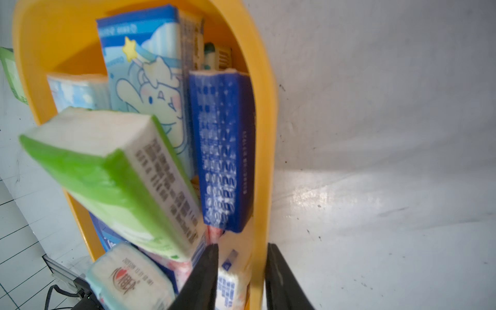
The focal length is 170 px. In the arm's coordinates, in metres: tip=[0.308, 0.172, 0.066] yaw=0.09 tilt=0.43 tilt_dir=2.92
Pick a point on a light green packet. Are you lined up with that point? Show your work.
Light green packet: at (107, 153)
Where the gripper would land: (268, 201)
Offset right in the image ≈ -0.031 m
Offset up in the image ≈ 0.061 m
Image right, in the arm's axes = (cos(yaw), sin(yaw)) = (cos(0.09), sin(0.09)) = (0.996, 0.090)
Image up, in the arm's axes = (-sin(yaw), cos(yaw)) = (-0.090, 0.996)
Move = offset right · image right + offset up · image up = -0.031 · (0.996, 0.090) + 0.061 · (-0.090, 0.996) = (-0.036, 0.058) m
Target = tip + move = (0.308, 0.172) + (-0.036, 0.058) = (0.272, 0.230) m
Length of the move = √((-0.036)² + 0.058²) = 0.068 m
Lined up (within 0.02 m)? 0.068 ≥ 0.02, so no
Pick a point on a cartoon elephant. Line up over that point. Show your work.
Cartoon elephant: at (155, 99)
Where the gripper would land: (268, 201)
Offset right in the image ≈ -0.040 m
Offset up in the image ≈ 0.075 m
Image right, in the arm's axes = (cos(yaw), sin(yaw)) = (cos(0.09), sin(0.09)) = (0.996, 0.090)
Image up, in the arm's axes = (-sin(yaw), cos(yaw)) = (-0.090, 0.996)
Move = offset right · image right + offset up · image up = -0.040 · (0.996, 0.090) + 0.075 · (-0.090, 0.996) = (-0.047, 0.071) m
Target = tip + move = (0.308, 0.172) + (-0.047, 0.071) = (0.261, 0.243) m
Length of the move = √((-0.047)² + 0.071²) = 0.085 m
Lined up to begin with (within 0.02 m)? 0.085 ≥ 0.02, so no
